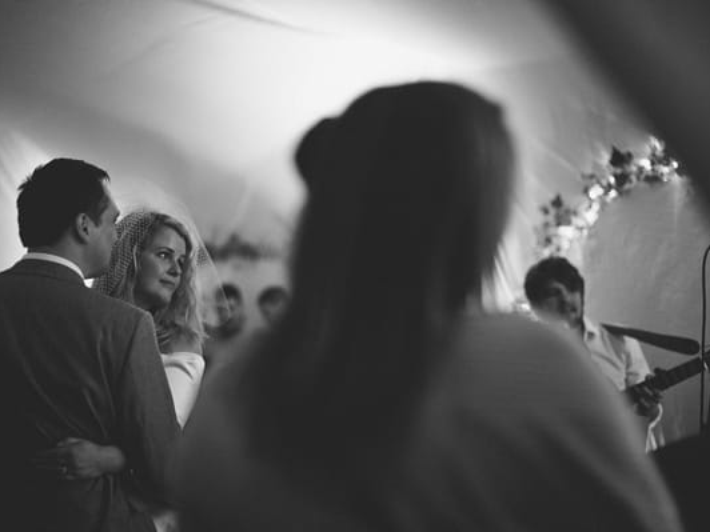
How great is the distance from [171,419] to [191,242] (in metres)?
0.72

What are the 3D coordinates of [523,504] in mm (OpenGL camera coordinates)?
(116, -164, -540)

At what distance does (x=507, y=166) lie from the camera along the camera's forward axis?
1.98 ft

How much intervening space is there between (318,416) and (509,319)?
157mm

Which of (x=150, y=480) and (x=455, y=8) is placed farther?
(x=455, y=8)

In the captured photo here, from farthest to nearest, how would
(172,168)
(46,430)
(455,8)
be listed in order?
1. (172,168)
2. (455,8)
3. (46,430)

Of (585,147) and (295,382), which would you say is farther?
(585,147)

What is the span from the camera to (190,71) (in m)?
3.88

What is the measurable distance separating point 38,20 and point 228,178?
1.38 m

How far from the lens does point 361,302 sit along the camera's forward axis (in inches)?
22.8

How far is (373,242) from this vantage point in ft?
1.92

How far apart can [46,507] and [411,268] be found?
105cm

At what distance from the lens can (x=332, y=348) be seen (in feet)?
1.89

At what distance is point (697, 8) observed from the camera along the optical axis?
49 cm

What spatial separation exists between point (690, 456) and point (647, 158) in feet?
8.97

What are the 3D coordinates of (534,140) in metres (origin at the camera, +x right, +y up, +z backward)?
(0.88, 0.61, -3.85)

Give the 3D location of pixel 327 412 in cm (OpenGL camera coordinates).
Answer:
(-2, -11, -57)

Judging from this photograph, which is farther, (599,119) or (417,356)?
(599,119)

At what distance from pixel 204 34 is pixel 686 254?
2414mm

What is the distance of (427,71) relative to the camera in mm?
3834

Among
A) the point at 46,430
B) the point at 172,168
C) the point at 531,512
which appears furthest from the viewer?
the point at 172,168

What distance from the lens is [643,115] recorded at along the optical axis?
1.60ft

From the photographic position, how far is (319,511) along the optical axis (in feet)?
1.89
